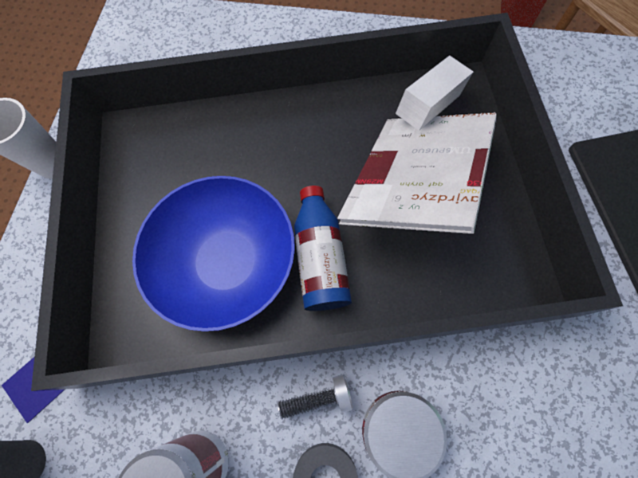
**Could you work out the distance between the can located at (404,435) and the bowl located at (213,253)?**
Roughly 12.0 in.

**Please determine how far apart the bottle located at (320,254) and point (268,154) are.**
Approximately 7.4 in.

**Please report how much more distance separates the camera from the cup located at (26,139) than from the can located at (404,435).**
Just about 2.9 in.

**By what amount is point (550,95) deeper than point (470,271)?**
Just about 3.3 in.

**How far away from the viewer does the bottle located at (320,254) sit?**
17.4 in.

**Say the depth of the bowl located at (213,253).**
Looks like 19.7 in.

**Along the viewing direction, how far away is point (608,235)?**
Looks like 19.6 in.

